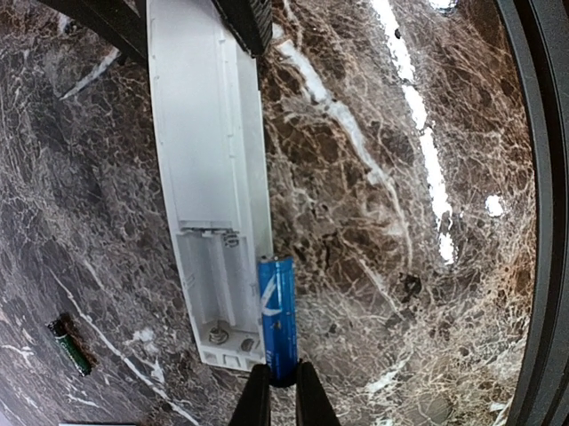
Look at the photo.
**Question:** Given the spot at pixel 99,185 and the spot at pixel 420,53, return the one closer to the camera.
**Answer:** The spot at pixel 420,53

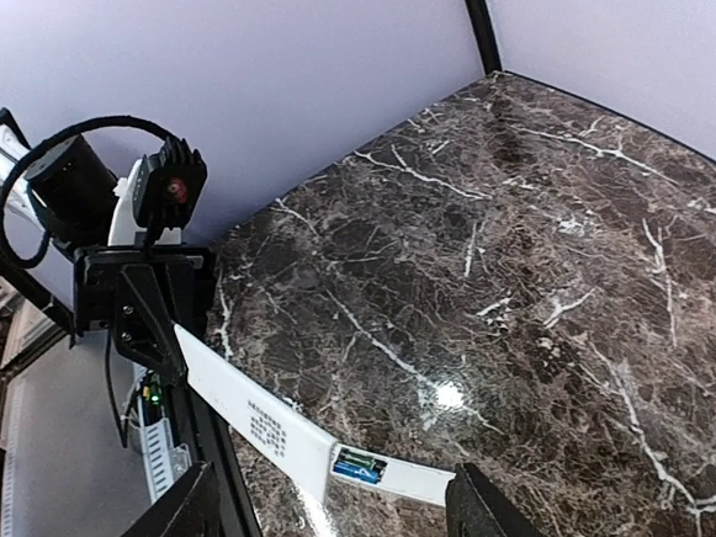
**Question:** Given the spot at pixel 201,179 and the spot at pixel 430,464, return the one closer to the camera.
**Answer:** The spot at pixel 201,179

